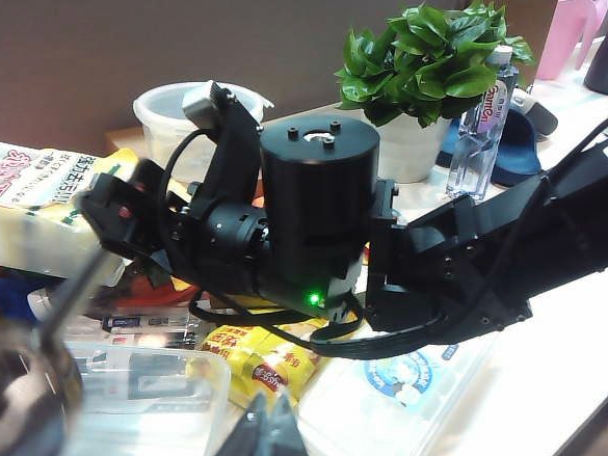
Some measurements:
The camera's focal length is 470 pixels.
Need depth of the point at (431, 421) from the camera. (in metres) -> 0.398
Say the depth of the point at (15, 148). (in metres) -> 0.474
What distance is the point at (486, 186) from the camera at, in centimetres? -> 74.7
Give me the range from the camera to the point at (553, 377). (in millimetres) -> 472
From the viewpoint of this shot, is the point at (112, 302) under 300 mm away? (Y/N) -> N.
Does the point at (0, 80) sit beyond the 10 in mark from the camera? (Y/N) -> Y.
